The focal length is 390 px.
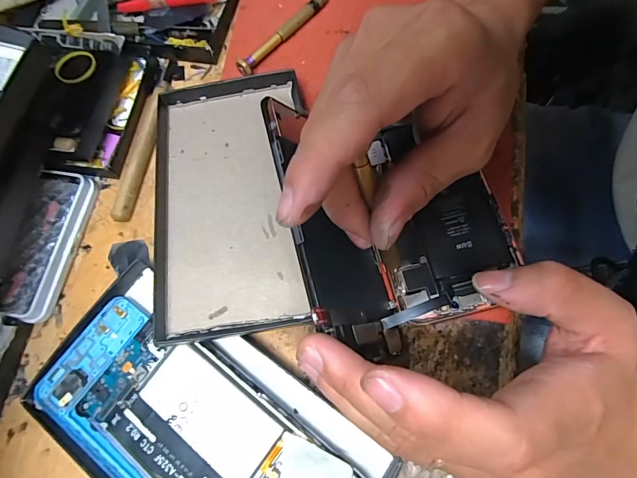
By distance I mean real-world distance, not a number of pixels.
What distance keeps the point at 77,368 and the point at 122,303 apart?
0.141 ft

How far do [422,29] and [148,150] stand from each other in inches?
8.20

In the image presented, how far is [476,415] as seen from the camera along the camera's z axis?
110 mm

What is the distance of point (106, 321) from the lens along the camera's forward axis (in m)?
0.236

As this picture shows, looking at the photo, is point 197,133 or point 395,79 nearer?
point 395,79

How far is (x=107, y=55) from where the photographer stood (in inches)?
10.98

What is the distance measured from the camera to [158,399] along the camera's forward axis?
0.210 meters

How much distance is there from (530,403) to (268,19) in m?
0.296

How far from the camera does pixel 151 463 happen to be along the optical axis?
7.86 inches

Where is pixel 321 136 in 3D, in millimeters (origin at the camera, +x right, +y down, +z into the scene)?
(1, -32, 122)

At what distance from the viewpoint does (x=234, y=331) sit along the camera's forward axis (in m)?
0.208

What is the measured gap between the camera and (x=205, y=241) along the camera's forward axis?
23.8cm

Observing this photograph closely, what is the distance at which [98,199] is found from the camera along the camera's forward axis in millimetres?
270

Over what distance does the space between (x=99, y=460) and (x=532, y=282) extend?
234mm

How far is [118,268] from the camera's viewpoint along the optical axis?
0.829ft

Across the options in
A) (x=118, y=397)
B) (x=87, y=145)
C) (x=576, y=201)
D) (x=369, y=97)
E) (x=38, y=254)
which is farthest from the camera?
(x=576, y=201)

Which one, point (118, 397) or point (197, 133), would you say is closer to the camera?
point (118, 397)

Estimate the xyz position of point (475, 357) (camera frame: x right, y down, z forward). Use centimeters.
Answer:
(8.6, 6.5, 21.8)

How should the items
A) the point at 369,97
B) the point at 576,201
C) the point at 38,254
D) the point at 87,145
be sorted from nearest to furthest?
the point at 369,97 < the point at 38,254 < the point at 87,145 < the point at 576,201

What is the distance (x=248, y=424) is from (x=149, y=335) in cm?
7.7

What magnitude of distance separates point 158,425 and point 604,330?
215mm

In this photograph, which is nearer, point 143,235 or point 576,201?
point 143,235

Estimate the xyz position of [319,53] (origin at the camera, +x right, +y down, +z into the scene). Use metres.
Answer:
(0.001, -0.135, 0.285)
